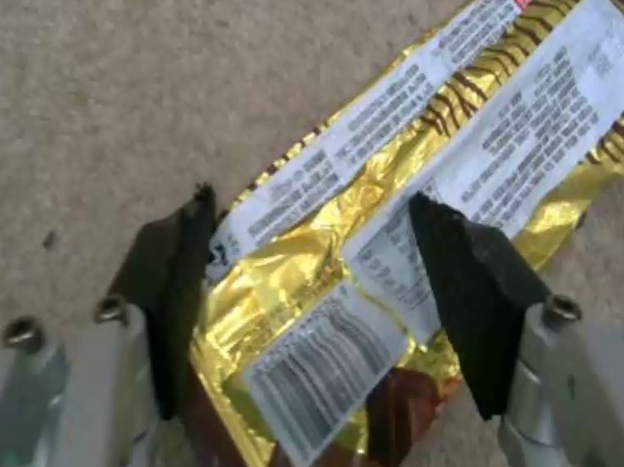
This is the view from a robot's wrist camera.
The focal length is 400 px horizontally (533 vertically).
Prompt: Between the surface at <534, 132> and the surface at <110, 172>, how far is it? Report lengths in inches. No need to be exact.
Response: 6 in

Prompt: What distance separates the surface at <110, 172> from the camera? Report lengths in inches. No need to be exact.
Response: 5 in

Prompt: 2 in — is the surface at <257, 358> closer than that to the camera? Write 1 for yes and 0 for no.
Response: 0

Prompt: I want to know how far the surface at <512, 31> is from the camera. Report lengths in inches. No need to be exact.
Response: 6 in

